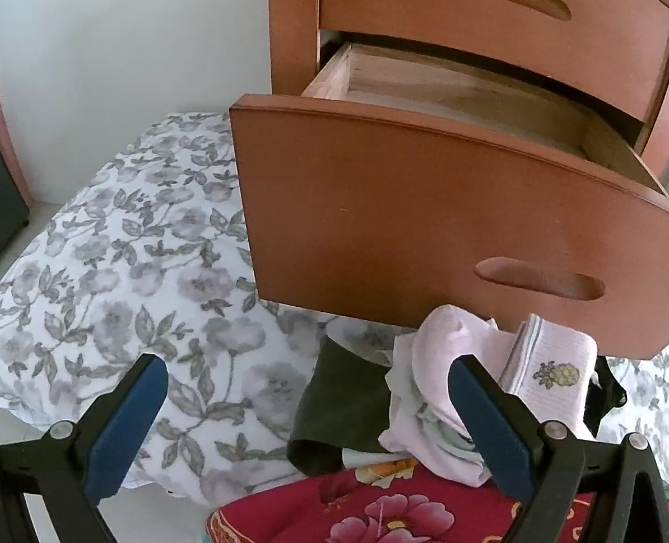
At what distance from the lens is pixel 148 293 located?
37.7 centimetres

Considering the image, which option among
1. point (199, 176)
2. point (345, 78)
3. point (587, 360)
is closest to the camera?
point (587, 360)

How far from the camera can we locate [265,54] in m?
0.612

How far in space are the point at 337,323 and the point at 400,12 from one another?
1.052ft

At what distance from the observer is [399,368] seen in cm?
19.2

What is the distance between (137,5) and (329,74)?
0.692 m

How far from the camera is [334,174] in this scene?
0.156 meters

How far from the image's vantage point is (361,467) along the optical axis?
0.663 feet

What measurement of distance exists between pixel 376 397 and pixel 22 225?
1.594 meters

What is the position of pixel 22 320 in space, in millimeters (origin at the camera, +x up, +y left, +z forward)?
(-73, 424, 322)

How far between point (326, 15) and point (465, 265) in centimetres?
25.1

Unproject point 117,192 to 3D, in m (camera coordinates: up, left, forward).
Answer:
(0.137, 0.378, 0.503)

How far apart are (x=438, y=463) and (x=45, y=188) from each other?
1.653 meters

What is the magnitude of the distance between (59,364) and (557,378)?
0.463m

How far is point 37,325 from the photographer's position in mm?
322

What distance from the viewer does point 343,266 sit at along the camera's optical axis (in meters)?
0.202

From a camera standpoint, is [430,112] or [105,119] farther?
[105,119]

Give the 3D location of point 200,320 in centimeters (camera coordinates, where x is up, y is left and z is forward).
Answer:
(-5.6, 14.9, 36.1)

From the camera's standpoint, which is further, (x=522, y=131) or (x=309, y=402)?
(x=522, y=131)

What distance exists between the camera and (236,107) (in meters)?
0.137

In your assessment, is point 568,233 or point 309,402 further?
point 309,402

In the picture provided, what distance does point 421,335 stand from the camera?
0.604 ft

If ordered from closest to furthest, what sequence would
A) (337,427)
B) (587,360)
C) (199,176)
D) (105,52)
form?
1. (587,360)
2. (337,427)
3. (199,176)
4. (105,52)
